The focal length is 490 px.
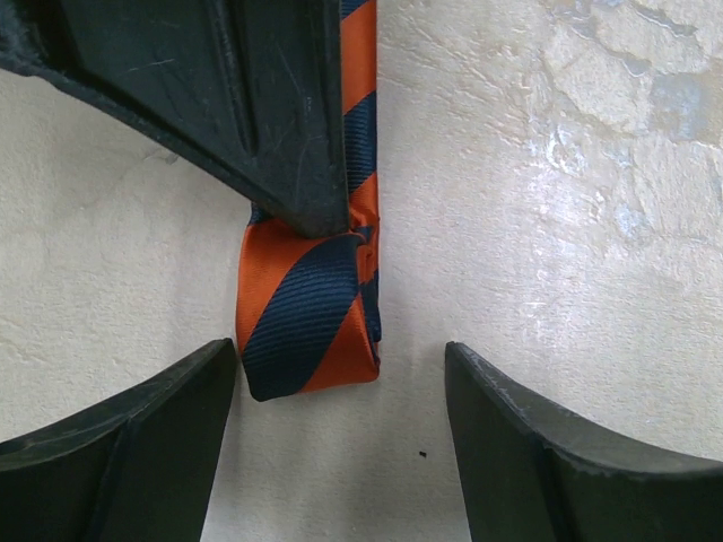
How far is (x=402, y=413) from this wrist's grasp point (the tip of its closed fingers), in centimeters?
2.9

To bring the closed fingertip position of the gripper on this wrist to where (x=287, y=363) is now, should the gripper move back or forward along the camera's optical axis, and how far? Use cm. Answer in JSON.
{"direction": "back", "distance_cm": 2.3}

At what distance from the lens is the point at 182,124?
0.379ft

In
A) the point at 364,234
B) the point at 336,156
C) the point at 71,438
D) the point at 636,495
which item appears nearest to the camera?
the point at 636,495

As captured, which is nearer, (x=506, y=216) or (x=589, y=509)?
(x=589, y=509)

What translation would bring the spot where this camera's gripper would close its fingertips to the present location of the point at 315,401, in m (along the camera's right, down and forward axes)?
(-0.007, 0.016, 0.007)

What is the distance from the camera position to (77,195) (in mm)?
163

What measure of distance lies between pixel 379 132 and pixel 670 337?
0.380ft

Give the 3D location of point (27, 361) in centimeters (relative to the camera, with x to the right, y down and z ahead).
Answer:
(-10.8, 2.9, 15.6)

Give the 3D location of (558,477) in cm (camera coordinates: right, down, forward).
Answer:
(2.7, 2.8, 6.6)

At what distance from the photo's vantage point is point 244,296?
0.12 meters

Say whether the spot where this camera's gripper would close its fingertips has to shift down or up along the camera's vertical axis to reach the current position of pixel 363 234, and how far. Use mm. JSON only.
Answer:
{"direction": "up", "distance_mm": 36}

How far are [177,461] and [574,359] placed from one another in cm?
12.0

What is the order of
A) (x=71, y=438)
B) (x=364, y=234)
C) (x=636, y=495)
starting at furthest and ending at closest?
(x=364, y=234) > (x=71, y=438) > (x=636, y=495)

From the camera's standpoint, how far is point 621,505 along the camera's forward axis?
0.165 feet

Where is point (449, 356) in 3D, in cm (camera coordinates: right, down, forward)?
(2.6, 2.5, 14.4)

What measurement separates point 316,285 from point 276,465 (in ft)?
0.22

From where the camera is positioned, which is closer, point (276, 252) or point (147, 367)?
point (276, 252)

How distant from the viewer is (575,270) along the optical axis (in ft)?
0.52

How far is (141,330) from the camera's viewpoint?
158mm

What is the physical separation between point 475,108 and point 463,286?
6.0cm

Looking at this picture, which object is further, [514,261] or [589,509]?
[514,261]

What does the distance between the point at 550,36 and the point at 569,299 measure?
9.1 cm

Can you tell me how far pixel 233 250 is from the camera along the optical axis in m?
0.16

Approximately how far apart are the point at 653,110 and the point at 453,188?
0.07 m

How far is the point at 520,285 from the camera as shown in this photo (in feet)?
0.52

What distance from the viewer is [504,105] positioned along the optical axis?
0.17 metres
